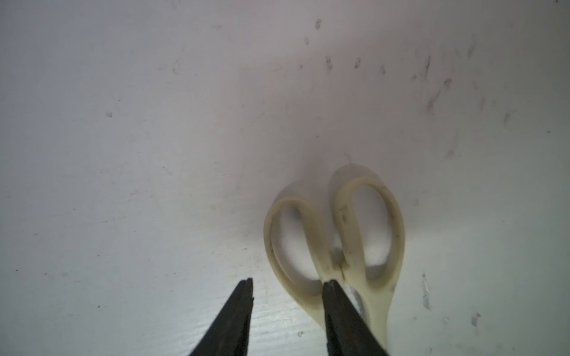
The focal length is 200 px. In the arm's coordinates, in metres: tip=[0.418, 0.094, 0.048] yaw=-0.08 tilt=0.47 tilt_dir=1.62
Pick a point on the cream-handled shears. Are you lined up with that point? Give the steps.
Cream-handled shears: pixel (352, 237)
Where the gripper would land: (288, 262)
Gap right in the picture ≈ 0.038 m
Gap up in the picture ≈ 0.019 m
Picture right, in the arm's axes = (cos(yaw), sin(yaw)) = (cos(-0.08), sin(-0.08)) = (0.997, -0.080)
Picture up, in the arm's axes = (-sin(yaw), cos(yaw)) = (0.080, 0.997)
Move = gap right * picture right + gap up * picture up = 0.038 * (0.997, -0.080) + 0.019 * (0.080, 0.997) = (0.039, 0.016) m
Goal = tip + move = (0.418, 0.094) + (0.039, 0.016) = (0.457, 0.110) m
Length of the move = sqrt(0.039^2 + 0.016^2) = 0.042 m
Lined up (within 0.02 m)? 0.042 >= 0.02, so no
